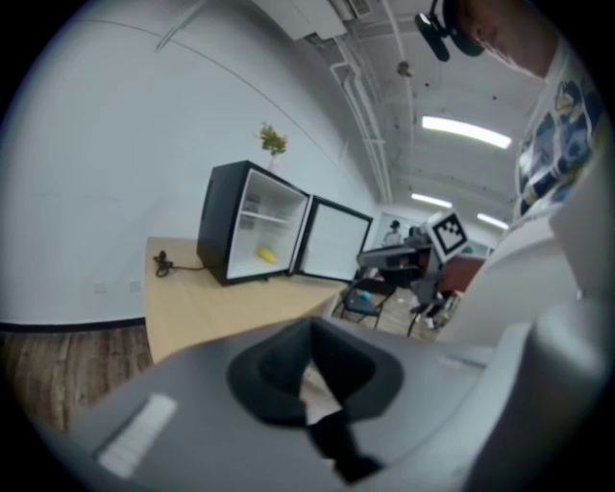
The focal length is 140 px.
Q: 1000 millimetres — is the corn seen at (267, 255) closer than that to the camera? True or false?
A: True
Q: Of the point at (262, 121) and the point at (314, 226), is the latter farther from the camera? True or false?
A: False
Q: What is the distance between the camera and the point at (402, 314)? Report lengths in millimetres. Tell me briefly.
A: Roughly 2317 millimetres from the viewpoint.
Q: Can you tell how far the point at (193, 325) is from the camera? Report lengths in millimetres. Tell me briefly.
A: It's roughly 292 millimetres from the lens.
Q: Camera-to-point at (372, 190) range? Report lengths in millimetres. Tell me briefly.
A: The camera is 4547 millimetres from the point at (372, 190).
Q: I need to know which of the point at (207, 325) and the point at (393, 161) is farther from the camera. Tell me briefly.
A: It would be the point at (393, 161).
